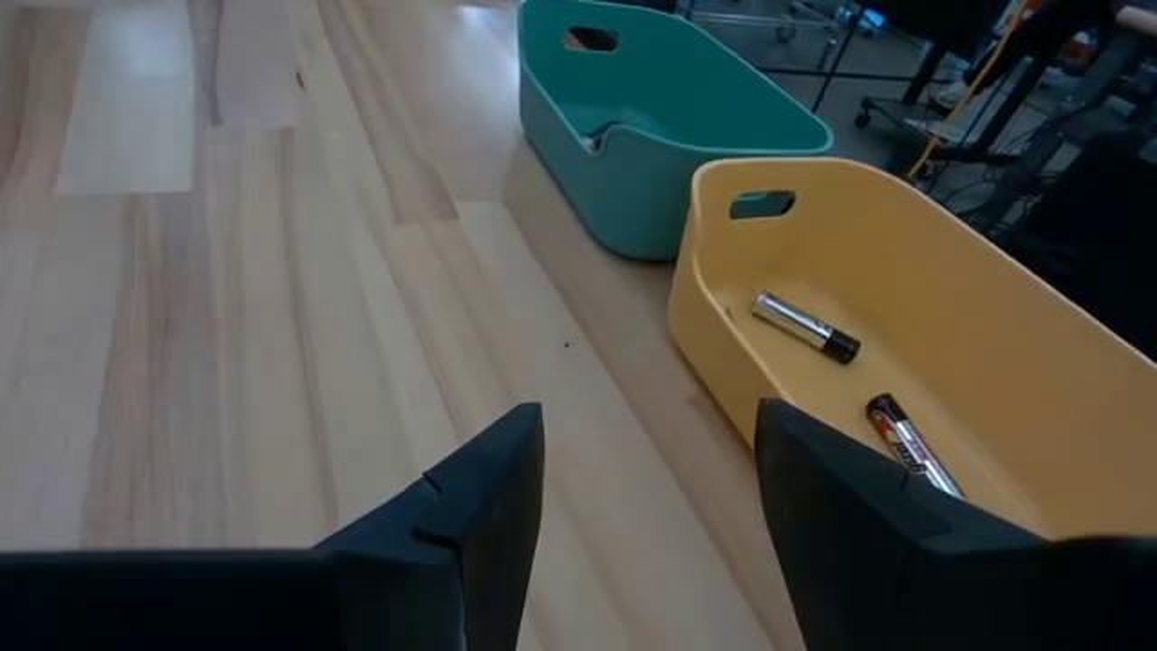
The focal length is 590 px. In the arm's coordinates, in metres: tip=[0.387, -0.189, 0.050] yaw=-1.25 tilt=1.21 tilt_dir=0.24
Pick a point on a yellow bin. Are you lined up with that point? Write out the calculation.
Yellow bin: pixel (1013, 326)
Where the gripper would land if lowered vertically: (574, 578)
Error right in the image ≈ 0.137 m
Error up in the image ≈ 0.075 m
Image right, in the arm's axes = (cos(yaw), sin(yaw)) = (cos(-1.25), sin(-1.25)) = (0.315, -0.949)
Image up, in the arm's axes = (-sin(yaw), cos(yaw)) = (0.949, 0.315)
Move = error right × image right + error up × image up = 0.137 × (0.315, -0.949) + 0.075 × (0.949, 0.315) = (0.114, -0.106) m
Goal = tip + move = (0.387, -0.189) + (0.114, -0.106) = (0.501, -0.295) m
Distance to move = √(0.114² + (-0.106)²) = 0.156 m
Lined up (within 0.02 m)? 0.156 ≥ 0.02, so no
